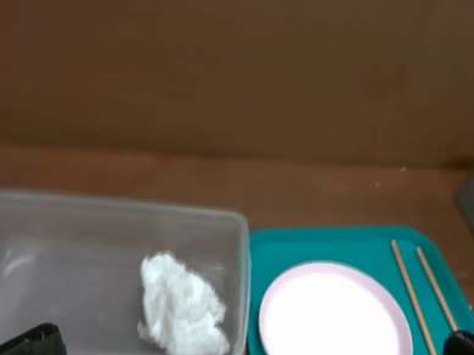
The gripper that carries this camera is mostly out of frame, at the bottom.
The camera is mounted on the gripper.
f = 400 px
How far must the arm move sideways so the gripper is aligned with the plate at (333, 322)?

9.8 cm right.

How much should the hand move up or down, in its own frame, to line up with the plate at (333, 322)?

27.7 cm down.

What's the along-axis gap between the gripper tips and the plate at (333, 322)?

31.1 cm.

